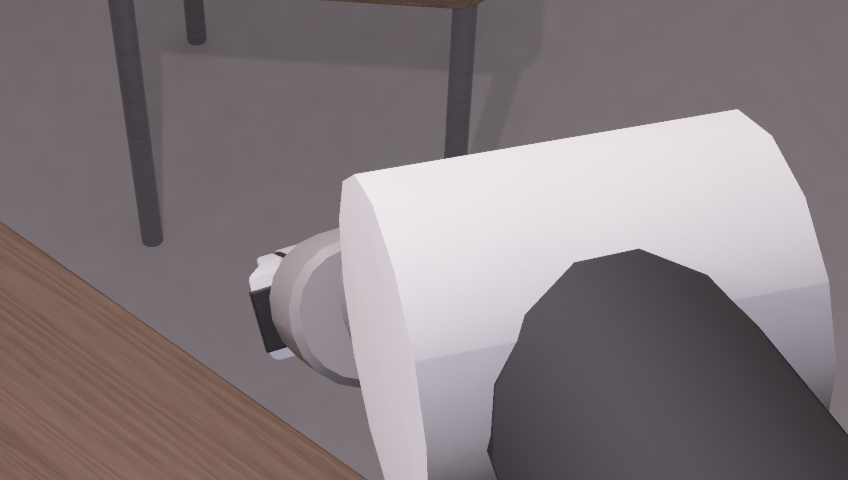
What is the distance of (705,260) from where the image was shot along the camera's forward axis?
1.156 feet

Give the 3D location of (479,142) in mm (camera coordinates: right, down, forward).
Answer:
(75, -132, 2340)

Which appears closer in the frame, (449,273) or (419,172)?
(449,273)

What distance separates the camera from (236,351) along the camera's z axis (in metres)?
2.094

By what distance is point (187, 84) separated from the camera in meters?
2.398

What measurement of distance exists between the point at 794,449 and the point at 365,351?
134 mm

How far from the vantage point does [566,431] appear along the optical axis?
12.40 inches

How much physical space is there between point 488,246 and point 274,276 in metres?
0.208

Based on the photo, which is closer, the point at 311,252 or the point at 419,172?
the point at 419,172

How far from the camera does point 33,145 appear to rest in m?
2.311

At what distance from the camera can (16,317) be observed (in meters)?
1.002

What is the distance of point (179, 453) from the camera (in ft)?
3.095

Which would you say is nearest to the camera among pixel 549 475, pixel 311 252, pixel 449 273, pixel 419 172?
pixel 549 475

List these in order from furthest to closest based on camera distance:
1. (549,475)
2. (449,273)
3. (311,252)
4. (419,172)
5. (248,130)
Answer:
(248,130), (311,252), (419,172), (449,273), (549,475)

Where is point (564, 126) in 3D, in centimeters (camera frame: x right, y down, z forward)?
(19.2, -15.5, 236.5)

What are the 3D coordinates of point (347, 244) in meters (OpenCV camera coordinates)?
(-0.018, 0.001, 0.398)

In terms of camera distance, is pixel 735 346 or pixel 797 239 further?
pixel 797 239

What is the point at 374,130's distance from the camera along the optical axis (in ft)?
7.707

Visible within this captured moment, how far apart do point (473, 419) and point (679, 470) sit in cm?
6.3

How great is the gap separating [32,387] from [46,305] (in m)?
0.059

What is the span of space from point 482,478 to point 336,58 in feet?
6.945

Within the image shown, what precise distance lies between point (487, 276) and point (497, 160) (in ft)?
0.116

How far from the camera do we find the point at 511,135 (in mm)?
2351
